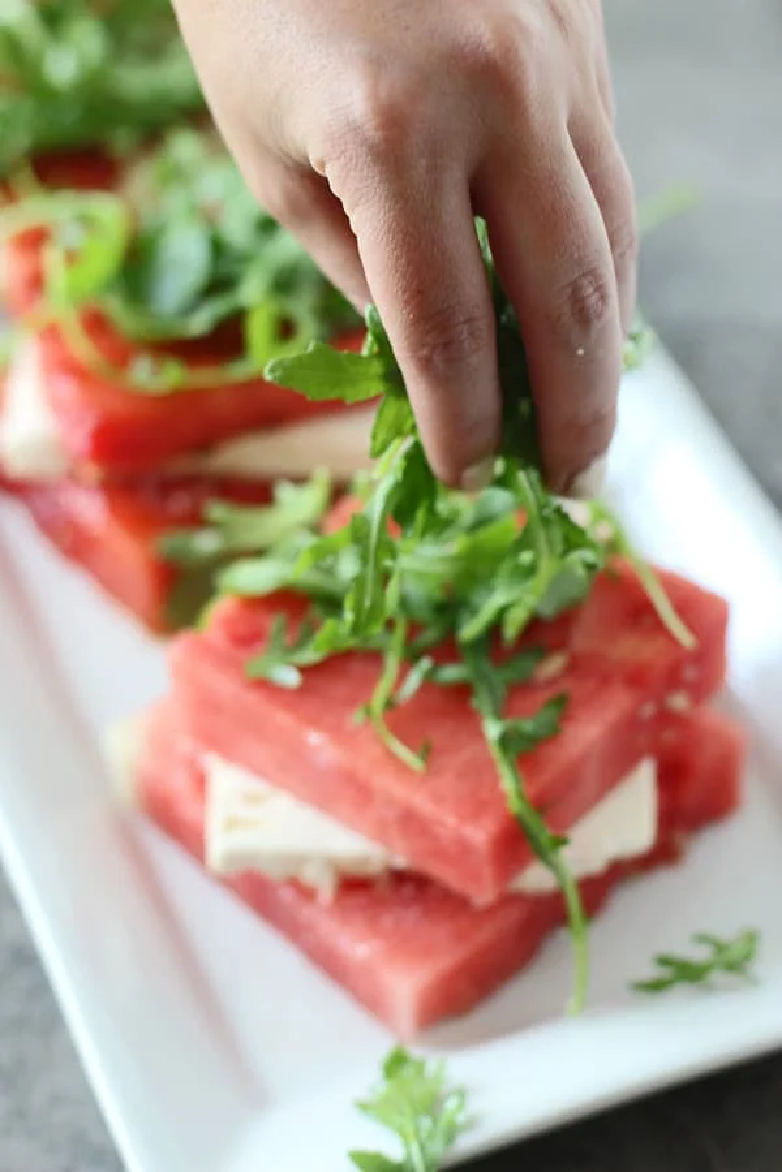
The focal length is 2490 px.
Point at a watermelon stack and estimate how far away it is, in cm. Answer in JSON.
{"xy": [455, 801], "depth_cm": 41.6}
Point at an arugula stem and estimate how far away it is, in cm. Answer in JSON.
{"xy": [527, 810], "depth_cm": 41.1}
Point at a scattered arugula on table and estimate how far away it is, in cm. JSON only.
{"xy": [704, 964], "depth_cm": 42.0}
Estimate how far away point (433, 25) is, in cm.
34.2
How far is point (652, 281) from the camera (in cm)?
59.0
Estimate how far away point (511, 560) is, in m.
0.43
